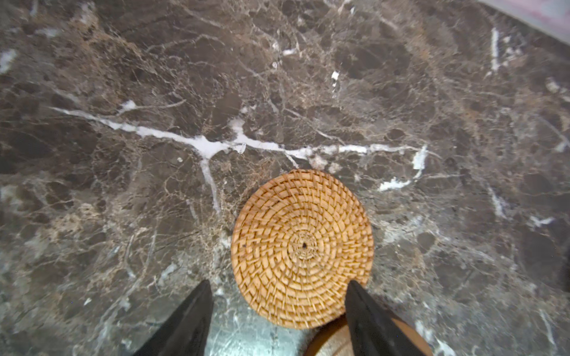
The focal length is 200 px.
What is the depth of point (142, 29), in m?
0.143
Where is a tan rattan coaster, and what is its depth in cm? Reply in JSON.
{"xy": [303, 244], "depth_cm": 14.9}
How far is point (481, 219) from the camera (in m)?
0.174
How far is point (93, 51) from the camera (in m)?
0.137
